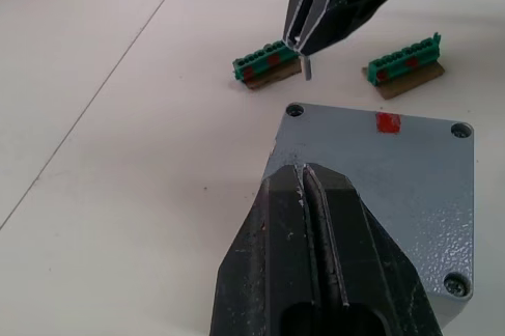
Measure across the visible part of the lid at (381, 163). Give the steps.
Actual size ≈ 8.3 cm
Endpoints: (307, 102), (473, 239)
Apparent size = √((473 − 307)² + (239 − 102)²) = 215 px
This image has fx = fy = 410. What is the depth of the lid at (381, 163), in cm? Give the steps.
Depth = focal length × actual size ÷ apparent size = 410 × 8.3 ÷ 215 = 15.8 cm
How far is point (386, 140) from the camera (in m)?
0.162
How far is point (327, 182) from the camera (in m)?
0.080
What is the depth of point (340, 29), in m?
0.148
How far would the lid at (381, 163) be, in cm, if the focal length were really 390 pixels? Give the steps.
Depth = focal length × actual size ÷ apparent size = 390 × 8.3 ÷ 215 = 15.1 cm
